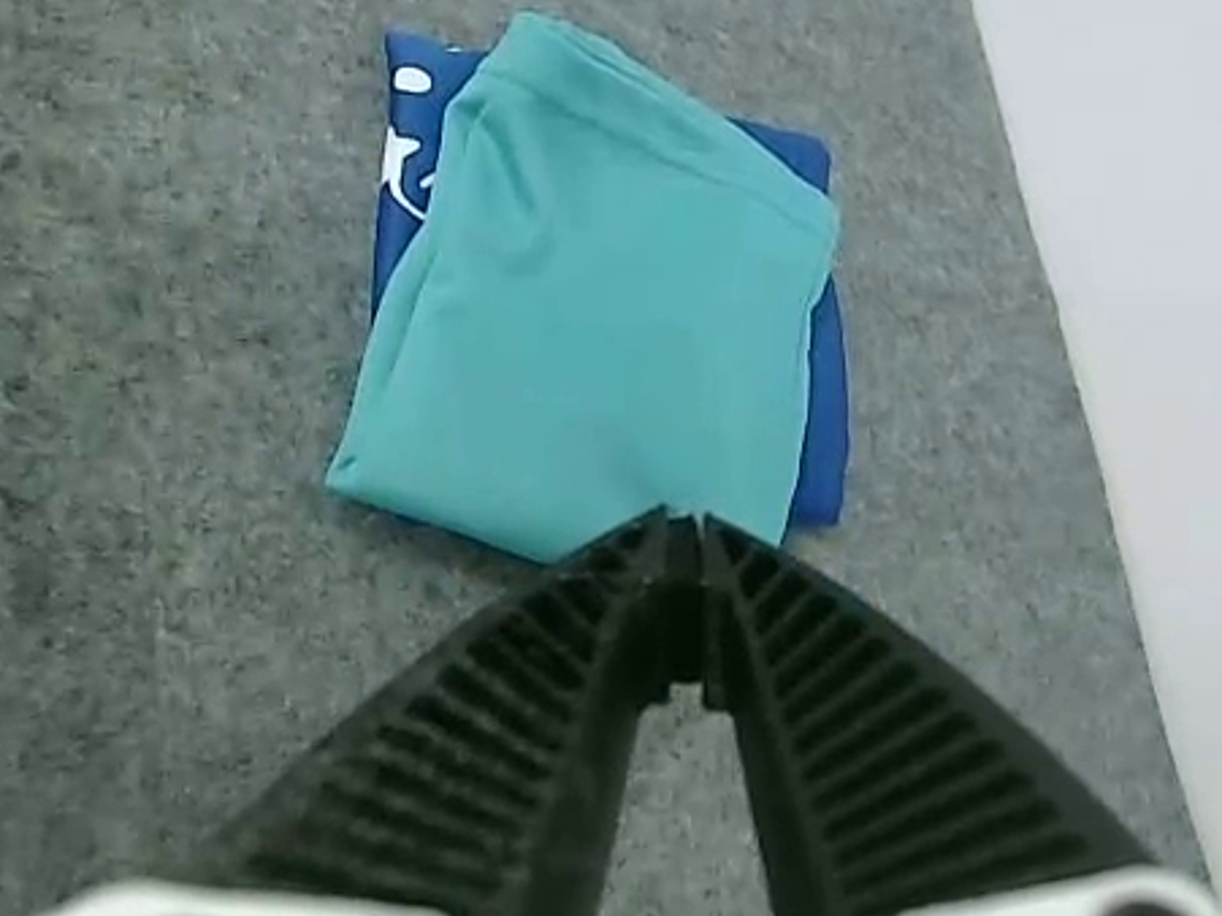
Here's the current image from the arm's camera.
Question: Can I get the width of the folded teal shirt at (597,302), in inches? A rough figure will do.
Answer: 5 in.

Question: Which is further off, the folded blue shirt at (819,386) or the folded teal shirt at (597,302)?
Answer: The folded blue shirt.

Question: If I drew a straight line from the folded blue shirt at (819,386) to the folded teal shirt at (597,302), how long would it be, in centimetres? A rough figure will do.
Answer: 11 cm.

